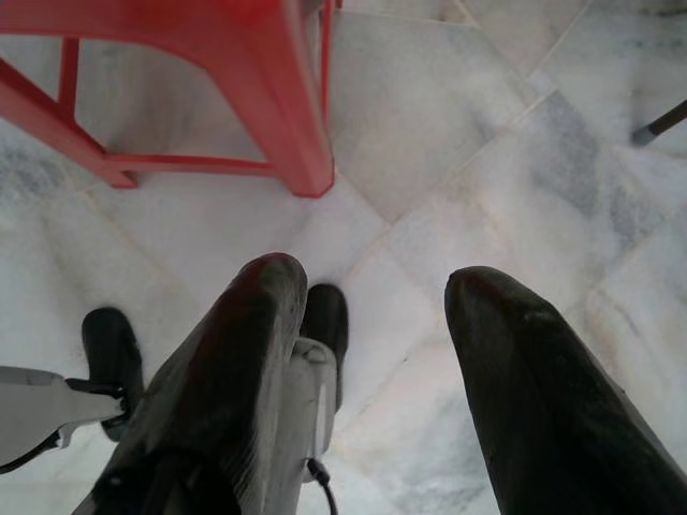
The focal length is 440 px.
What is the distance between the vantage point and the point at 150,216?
64.4 cm

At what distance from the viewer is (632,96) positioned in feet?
2.155

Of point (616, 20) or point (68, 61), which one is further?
point (616, 20)

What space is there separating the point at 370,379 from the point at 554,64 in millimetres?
549

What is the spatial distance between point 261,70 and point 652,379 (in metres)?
0.718

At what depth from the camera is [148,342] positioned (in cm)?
64.3

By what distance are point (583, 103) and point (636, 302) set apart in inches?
12.29

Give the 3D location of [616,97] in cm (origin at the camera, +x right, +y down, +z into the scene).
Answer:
(42.0, -23.3, 65.6)

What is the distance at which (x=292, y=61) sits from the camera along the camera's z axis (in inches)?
12.12

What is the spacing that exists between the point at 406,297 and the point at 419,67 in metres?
0.346

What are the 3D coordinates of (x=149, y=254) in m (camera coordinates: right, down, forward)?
(-0.282, 0.007, 0.644)

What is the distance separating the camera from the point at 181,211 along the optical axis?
0.644 m

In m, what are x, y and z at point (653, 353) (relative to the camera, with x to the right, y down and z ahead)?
(0.478, 0.158, 0.658)

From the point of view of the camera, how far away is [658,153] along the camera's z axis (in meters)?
0.656

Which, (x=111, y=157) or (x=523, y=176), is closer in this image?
(x=111, y=157)

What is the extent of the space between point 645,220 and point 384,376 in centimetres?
46.1

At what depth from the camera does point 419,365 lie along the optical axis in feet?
2.112

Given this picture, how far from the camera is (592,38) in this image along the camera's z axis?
0.658 metres

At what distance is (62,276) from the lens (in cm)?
64.5

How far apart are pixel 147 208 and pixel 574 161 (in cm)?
64.4
